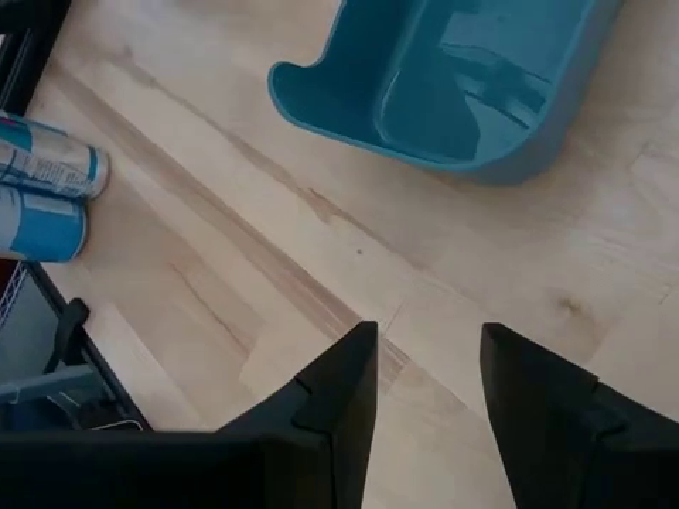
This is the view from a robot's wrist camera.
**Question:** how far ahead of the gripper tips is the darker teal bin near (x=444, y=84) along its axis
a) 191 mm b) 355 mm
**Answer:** a

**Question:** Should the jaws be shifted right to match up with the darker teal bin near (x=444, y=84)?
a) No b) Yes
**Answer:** b

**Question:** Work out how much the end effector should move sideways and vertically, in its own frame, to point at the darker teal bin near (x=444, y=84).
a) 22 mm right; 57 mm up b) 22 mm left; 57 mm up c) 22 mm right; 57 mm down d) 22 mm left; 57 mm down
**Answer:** a

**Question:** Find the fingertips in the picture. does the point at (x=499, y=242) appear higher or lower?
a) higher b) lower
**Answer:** a

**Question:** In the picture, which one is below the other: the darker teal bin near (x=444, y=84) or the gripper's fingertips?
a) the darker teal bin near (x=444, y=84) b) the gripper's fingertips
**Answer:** b

